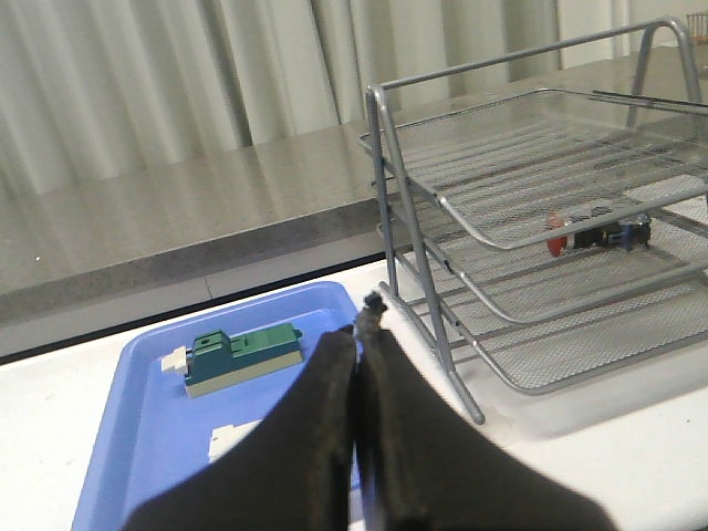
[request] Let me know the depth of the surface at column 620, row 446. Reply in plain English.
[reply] Somewhere near 39.9 cm.
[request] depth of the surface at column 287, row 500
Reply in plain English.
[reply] The surface at column 287, row 500 sits about 6.2 cm away.
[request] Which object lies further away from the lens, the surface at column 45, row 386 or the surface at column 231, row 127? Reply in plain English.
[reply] The surface at column 231, row 127 is further away.
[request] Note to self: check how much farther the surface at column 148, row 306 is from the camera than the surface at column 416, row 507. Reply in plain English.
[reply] It's 65.8 cm farther away.
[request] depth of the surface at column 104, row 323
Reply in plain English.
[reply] 71.2 cm.
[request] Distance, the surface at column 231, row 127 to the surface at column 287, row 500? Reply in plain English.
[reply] Around 124.7 cm, point to point.
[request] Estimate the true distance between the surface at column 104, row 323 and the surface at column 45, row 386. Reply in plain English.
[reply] They're about 10.8 cm apart.
